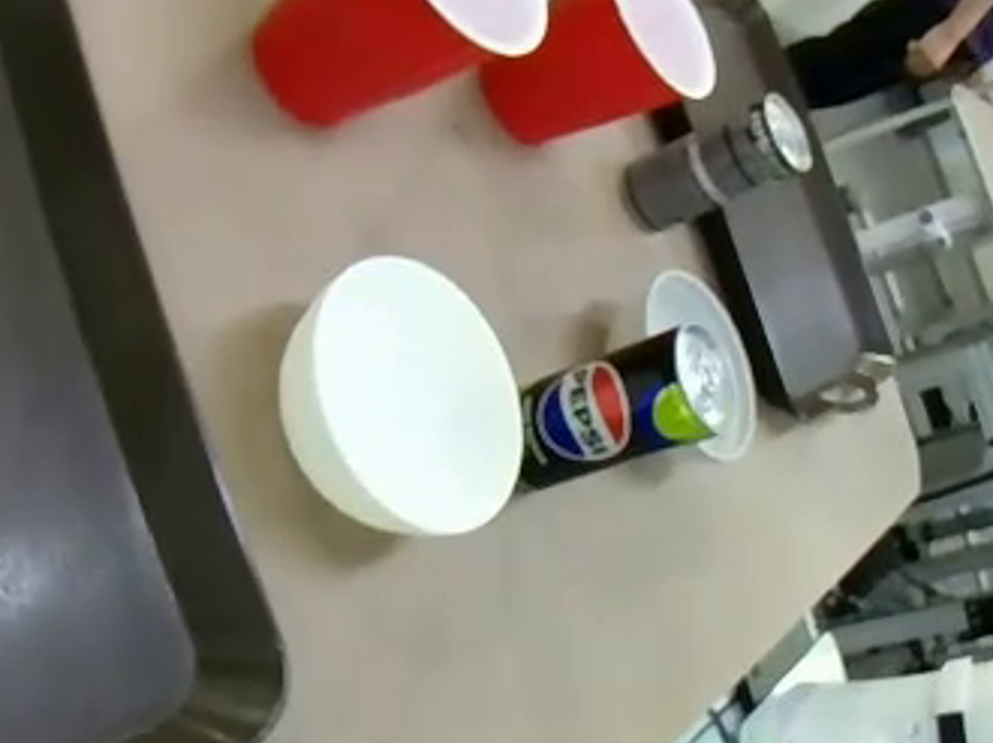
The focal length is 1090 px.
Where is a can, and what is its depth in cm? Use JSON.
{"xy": [654, 395], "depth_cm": 45.9}
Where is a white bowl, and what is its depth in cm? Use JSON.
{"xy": [395, 380], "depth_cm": 42.3}
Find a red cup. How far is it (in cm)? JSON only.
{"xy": [353, 25], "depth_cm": 41.0}
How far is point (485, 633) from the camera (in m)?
0.489
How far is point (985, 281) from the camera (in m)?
3.592
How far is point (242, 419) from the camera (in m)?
0.407
